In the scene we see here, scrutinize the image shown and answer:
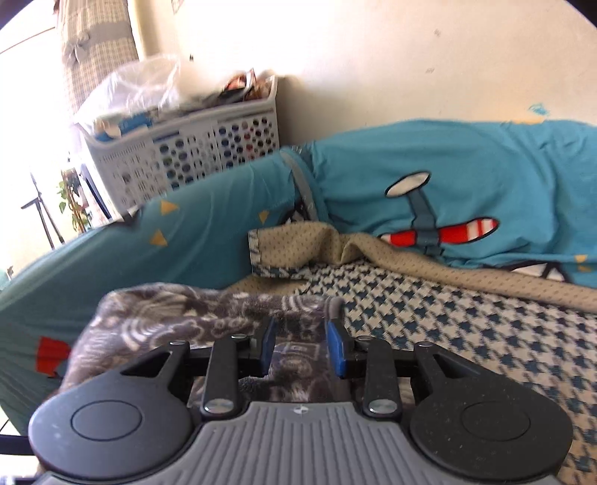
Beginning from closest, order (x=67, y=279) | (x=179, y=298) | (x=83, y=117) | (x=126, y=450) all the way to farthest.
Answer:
(x=126, y=450), (x=179, y=298), (x=67, y=279), (x=83, y=117)

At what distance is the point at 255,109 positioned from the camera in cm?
48.2

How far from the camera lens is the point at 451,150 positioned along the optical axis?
0.278m

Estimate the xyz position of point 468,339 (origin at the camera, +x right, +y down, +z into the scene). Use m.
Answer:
(0.149, 0.072, 0.205)

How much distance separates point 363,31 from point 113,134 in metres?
0.429

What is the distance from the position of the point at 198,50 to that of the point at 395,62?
65.6cm

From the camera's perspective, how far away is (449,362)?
74 millimetres

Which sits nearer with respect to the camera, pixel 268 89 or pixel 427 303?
pixel 427 303

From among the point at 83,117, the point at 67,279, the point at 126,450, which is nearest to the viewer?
the point at 126,450

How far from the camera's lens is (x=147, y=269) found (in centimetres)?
29.1

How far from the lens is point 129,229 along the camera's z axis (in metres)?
0.280

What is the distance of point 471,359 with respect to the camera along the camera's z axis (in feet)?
0.613

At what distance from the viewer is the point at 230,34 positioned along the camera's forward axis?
53.2cm

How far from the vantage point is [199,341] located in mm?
156

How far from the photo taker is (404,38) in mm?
304

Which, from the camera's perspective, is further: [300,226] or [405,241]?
[300,226]

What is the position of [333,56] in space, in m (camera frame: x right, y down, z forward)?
(0.060, -0.366, 0.405)

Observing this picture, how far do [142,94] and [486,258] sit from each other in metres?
0.544

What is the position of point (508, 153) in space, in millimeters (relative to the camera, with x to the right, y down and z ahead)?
(228, -115, 224)

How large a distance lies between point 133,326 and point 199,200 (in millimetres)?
210

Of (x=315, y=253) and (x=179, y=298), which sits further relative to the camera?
(x=315, y=253)

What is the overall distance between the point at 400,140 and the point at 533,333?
283 millimetres

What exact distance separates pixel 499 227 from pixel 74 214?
1.715m
